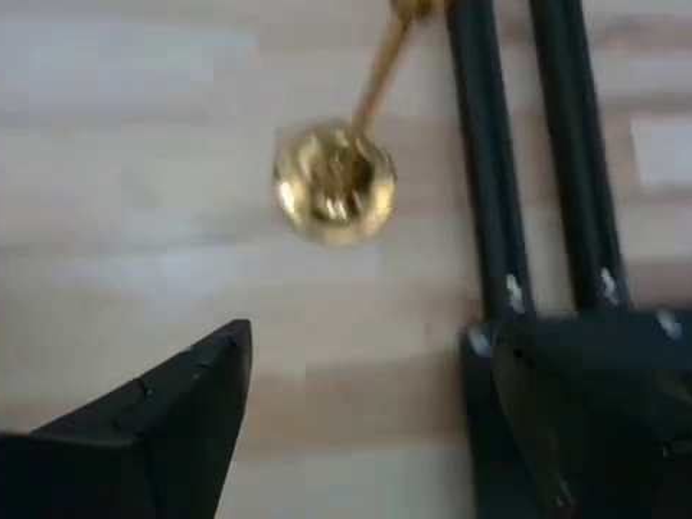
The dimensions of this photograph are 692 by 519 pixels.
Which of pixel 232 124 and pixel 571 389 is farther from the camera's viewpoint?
pixel 232 124

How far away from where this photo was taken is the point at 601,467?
0.071 metres

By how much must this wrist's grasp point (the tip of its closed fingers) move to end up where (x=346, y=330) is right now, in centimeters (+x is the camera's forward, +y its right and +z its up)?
(14.3, -0.6, -1.9)

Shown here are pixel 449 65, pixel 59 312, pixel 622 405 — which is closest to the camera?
pixel 622 405

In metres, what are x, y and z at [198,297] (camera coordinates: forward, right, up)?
(0.243, -0.078, -0.020)

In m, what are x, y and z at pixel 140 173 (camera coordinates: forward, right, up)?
(0.246, -0.110, 0.046)

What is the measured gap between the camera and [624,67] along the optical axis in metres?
0.295

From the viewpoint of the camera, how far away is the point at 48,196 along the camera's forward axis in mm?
238

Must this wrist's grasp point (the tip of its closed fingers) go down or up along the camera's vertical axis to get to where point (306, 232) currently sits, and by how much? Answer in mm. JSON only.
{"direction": "up", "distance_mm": 34}

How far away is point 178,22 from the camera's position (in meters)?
0.260

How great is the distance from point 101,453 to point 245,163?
22.1 cm

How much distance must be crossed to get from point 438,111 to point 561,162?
76 mm

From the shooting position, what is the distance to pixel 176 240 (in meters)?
0.245

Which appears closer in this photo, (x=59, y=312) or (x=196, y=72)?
(x=59, y=312)

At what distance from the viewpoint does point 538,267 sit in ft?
0.889

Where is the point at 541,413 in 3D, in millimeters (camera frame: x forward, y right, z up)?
(86, 36, -28)

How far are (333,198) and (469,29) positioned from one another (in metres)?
0.126

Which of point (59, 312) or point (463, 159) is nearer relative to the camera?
point (59, 312)

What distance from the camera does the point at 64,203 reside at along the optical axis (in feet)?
0.782

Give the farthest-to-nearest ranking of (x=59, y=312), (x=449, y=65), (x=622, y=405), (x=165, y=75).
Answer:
1. (x=449, y=65)
2. (x=165, y=75)
3. (x=59, y=312)
4. (x=622, y=405)

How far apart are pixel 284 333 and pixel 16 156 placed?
169mm

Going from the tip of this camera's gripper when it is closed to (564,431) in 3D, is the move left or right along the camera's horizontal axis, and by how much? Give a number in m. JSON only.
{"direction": "right", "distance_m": 0.030}

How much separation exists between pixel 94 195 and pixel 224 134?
0.076 meters

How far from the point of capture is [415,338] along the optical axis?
10.10 inches

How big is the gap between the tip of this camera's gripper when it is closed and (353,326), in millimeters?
144

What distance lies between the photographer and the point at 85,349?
0.231 meters

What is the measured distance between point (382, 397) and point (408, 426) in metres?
0.021
